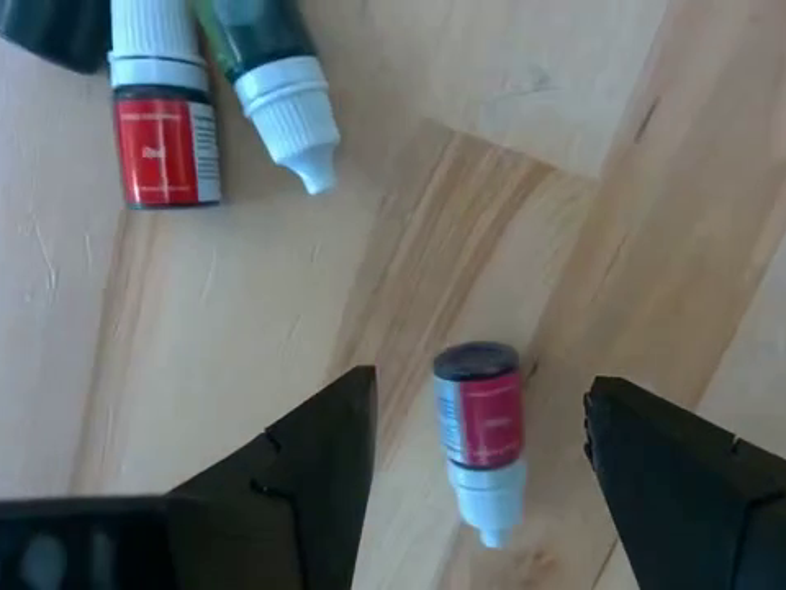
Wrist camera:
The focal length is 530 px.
(1) To pan the camera from the red-labelled bottle at column 480, row 430 toward the red bottle at column 164, row 133, which way should it not turn, right or left?
Solution: Right
(2) If the left half of the photo were blacked out, could you still see the red bottle at column 164, row 133?
Solution: No
